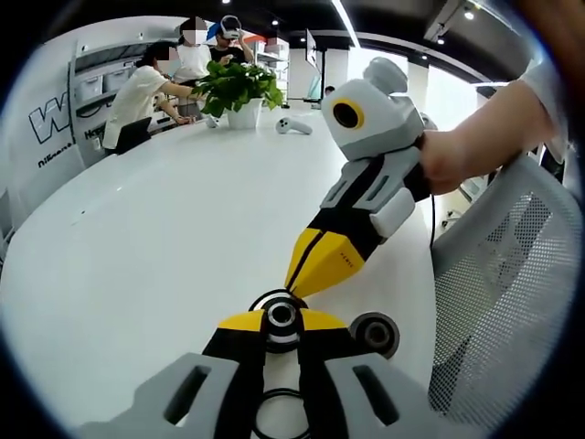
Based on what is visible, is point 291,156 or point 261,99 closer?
point 291,156

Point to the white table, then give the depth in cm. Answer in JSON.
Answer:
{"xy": [137, 275], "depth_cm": 15.5}

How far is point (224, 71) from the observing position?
541 mm

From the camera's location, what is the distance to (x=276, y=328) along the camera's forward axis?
0.367 ft

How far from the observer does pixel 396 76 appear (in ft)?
0.328

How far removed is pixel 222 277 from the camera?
0.550 feet

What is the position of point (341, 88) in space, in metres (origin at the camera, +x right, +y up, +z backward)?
(0.040, 0.108, -0.123)

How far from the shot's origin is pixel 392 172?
0.390 ft

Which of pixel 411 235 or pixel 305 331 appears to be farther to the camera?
pixel 411 235

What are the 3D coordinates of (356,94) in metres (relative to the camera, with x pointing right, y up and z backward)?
(0.049, 0.097, -0.115)

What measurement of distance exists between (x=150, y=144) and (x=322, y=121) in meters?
0.889

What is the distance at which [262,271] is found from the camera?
0.580 ft

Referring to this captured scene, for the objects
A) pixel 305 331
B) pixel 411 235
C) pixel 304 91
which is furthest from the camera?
pixel 304 91

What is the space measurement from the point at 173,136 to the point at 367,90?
35.99 inches

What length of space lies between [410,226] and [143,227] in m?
0.382

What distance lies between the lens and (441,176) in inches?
5.09

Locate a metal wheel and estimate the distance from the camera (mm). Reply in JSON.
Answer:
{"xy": [281, 315], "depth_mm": 122}

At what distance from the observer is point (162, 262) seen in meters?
0.174

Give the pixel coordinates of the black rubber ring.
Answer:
(266, 297)

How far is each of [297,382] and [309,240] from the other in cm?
10.4
